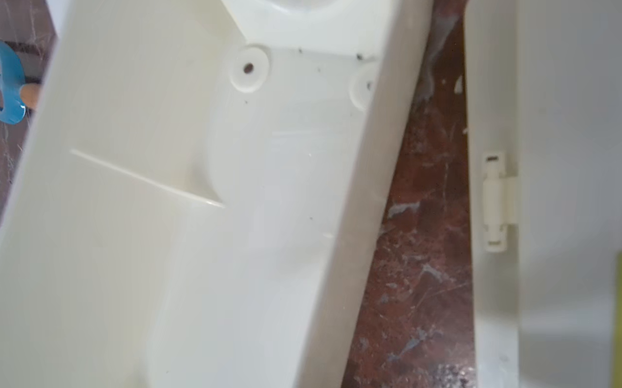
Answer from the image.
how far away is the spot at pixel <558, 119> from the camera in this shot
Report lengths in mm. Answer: ~84 millimeters
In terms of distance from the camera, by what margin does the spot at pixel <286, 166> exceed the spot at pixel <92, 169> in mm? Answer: ~34 millimeters
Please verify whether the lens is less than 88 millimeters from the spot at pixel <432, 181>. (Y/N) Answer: N
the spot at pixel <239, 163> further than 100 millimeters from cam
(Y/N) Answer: Y
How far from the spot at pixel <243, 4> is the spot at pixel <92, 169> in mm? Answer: ~81 millimeters
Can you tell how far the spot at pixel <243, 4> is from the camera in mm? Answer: ~132 millimeters
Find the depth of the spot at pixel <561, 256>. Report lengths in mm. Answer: ~85 millimeters
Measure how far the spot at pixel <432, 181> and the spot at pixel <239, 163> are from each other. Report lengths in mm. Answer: ~92 millimeters
